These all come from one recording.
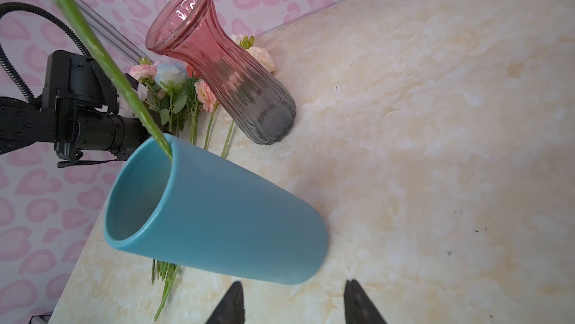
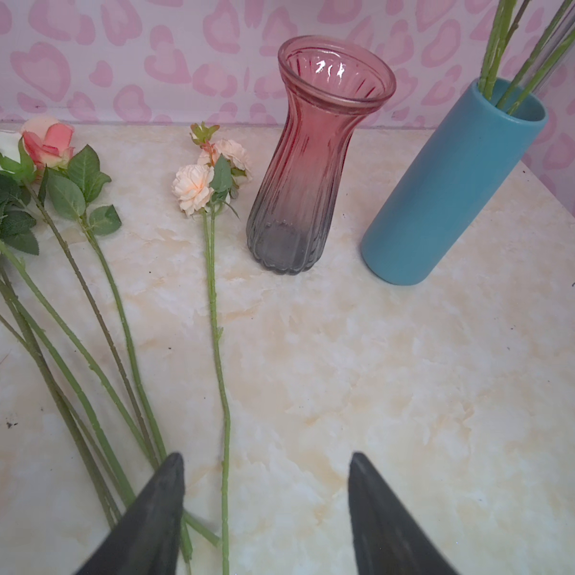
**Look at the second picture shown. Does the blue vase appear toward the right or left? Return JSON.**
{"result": "right"}

